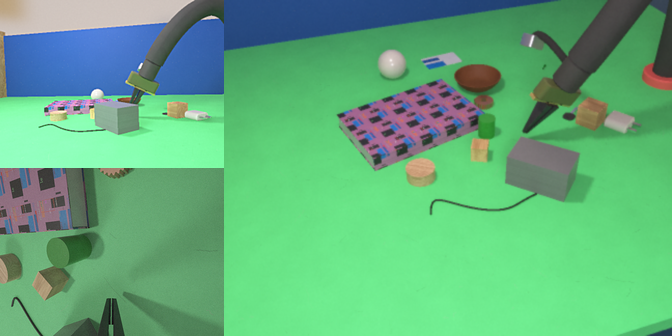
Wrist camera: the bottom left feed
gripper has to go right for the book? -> No
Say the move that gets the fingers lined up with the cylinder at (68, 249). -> Left by 42 mm / up by 53 mm
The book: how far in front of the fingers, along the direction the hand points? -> 51 mm
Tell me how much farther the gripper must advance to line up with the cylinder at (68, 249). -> 12 mm
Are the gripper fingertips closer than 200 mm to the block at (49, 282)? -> Yes
